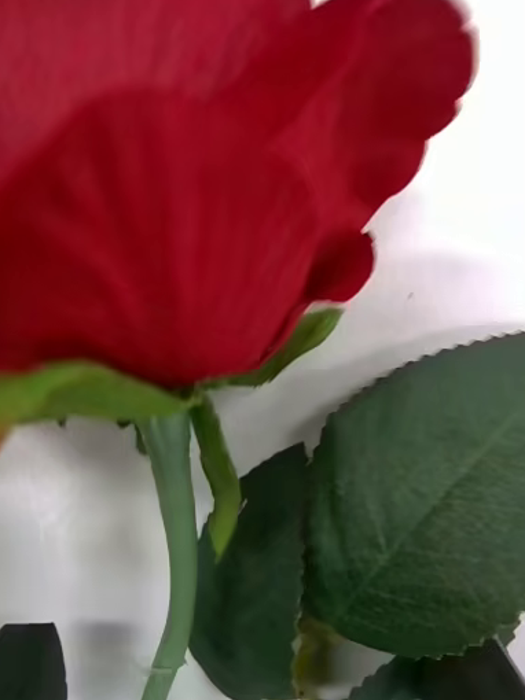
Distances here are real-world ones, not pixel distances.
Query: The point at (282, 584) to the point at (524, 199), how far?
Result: 3.6 inches.
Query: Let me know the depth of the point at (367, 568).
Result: 3.5 inches.
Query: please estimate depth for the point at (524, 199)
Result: 4.5 inches.
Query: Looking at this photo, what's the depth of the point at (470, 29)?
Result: 4.5 inches.
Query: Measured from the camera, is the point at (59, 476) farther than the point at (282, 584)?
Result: Yes.
